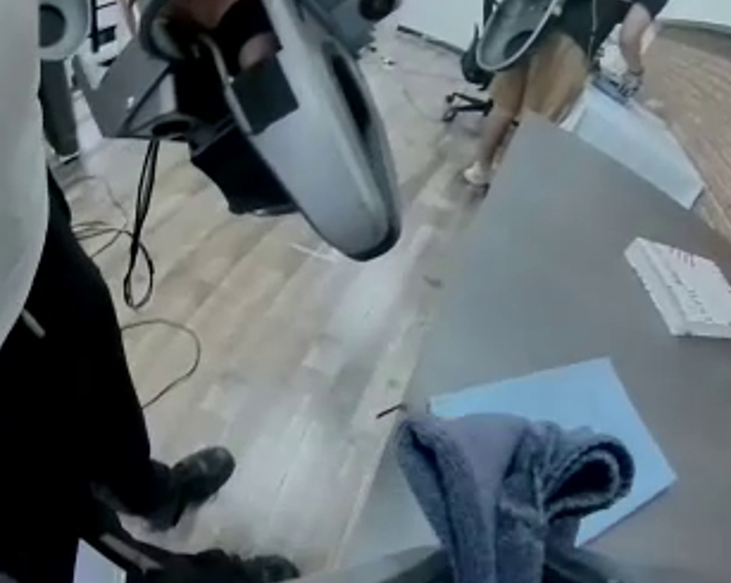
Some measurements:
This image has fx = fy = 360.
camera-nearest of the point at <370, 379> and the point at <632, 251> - the point at <632, 251>
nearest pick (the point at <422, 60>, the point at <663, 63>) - the point at <663, 63>
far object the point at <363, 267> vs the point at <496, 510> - the point at <363, 267>
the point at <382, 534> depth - 0.209 m
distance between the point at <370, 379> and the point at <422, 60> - 3.436 m
